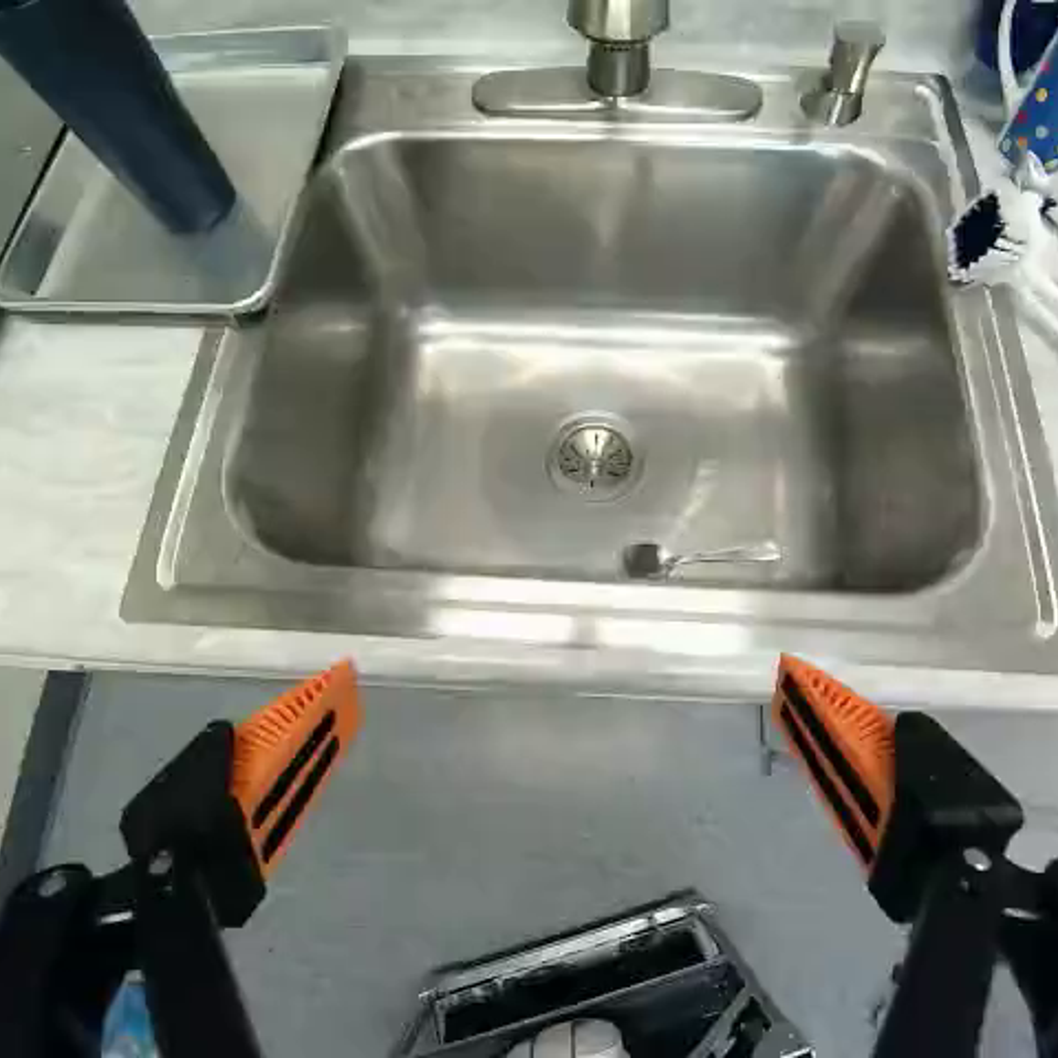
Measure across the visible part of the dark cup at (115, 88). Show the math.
Actual size ≈ 7.7 cm
Opposite edges: (70, 131), (155, 50)
Apparent size = √((155 - 70)² + (131 - 50)²) = 117 px
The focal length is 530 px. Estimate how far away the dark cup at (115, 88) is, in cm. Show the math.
Depth = focal length × actual size / apparent size = 530 × 7.7 / 117 = 34.9 cm
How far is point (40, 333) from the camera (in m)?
0.404
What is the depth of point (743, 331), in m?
0.611
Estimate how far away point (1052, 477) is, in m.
0.354
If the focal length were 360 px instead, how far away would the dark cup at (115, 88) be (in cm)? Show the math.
Depth = focal length × actual size / apparent size = 360 × 7.7 / 117 = 23.7 cm
